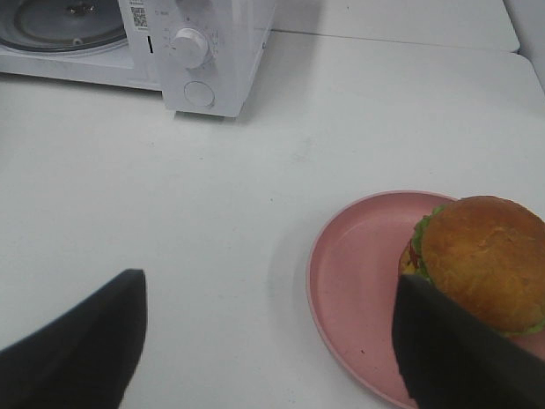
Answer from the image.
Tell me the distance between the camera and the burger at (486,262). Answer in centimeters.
Its depth is about 31.4 centimetres.
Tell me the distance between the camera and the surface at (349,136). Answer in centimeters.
Its depth is about 52.4 centimetres.
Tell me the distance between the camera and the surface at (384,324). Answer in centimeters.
Its depth is about 37.6 centimetres.
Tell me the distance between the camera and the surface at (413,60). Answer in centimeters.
Its depth is about 61.9 centimetres.
